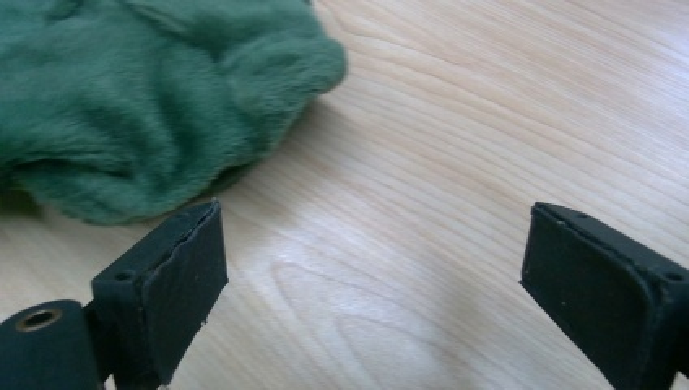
Q: Find the distance between the cloth at pixel (147, 98) and the camera. No need to be exact.
A: I'd say 12 centimetres.
Q: Find the distance between pixel (426, 93) and the camera. No need to be exact.
A: I'd say 16 centimetres.
Q: Find the distance between pixel (525, 371) and the camera. No need to be exact.
A: I'd say 11 centimetres.
Q: Find the distance between pixel (501, 36) and the camera. No need to be exact.
A: I'd say 19 centimetres.
Q: Find the distance between pixel (290, 348) and the camera. No need to be exact.
A: I'd say 11 centimetres.
Q: Find the distance between pixel (543, 91) and the camera. No need to be exact.
A: I'd say 17 centimetres.
Q: Does pixel (103, 226) or pixel (585, 56) sit farther from the camera?
A: Pixel (585, 56) is more distant.
Q: What distance is there between pixel (543, 91) and the cloth at pixel (147, 98)? No need to be exact.
A: 17 centimetres or so.
